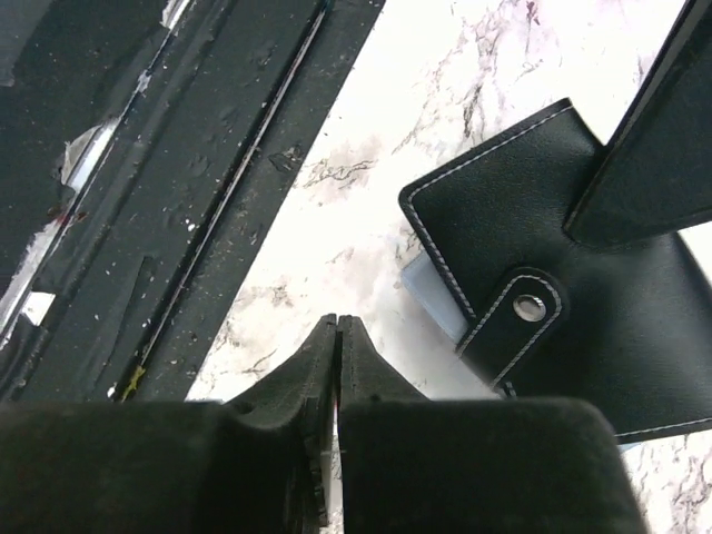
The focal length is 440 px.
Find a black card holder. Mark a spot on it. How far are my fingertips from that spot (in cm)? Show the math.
Where the fingertips would meet: at (342, 327), depth ≈ 14.9 cm
Black card holder: at (606, 327), depth ≈ 13.0 cm
Forward = object depth − fingertip depth = 13.0 − 14.9 = -1.9 cm
Right of the fingertips ≈ 8.0 cm
Down from the fingertips ≈ -0.2 cm
Total distance = √(forward² + right² + down²) = √((-1.9)² + 8.0² + (-0.2)²) = 8.2 cm
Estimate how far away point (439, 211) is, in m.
0.140
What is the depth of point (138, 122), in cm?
22.4
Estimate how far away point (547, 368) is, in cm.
14.2
